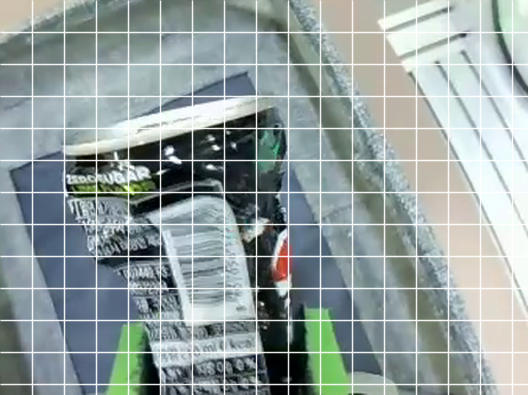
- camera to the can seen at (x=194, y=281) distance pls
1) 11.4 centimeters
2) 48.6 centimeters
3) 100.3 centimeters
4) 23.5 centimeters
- 1
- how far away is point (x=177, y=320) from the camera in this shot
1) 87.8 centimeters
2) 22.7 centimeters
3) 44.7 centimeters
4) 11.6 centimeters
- 4
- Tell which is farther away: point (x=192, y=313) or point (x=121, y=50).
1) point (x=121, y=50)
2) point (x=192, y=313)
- 1
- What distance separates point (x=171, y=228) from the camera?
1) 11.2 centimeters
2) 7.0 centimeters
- 1
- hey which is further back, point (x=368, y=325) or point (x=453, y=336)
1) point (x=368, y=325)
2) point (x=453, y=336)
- 1
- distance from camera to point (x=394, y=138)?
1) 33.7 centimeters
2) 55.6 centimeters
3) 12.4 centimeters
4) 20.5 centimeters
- 1
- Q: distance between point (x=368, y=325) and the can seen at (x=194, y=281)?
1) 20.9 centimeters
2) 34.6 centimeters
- 1
